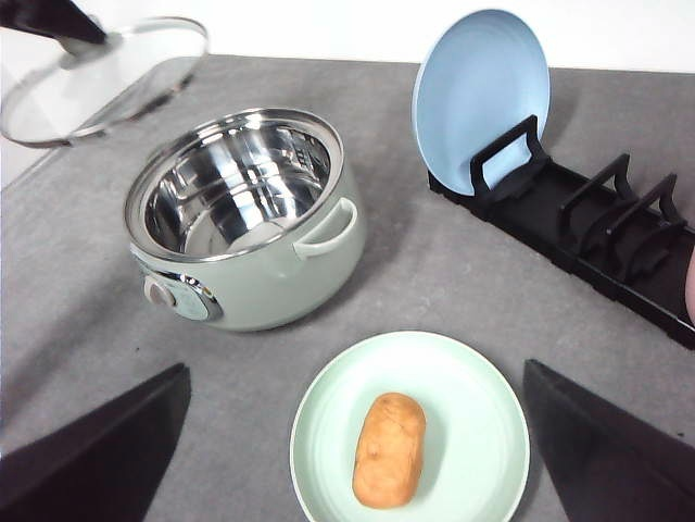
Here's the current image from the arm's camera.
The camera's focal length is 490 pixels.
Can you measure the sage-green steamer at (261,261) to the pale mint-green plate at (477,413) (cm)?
About 23 centimetres, straight-line.

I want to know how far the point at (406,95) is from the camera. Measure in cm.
80 centimetres.

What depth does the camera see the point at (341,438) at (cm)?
The camera is 44 centimetres from the point at (341,438).

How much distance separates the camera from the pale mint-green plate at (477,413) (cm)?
43 centimetres or so.

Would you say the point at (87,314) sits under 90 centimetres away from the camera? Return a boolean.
true

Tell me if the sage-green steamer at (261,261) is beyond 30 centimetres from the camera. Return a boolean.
true

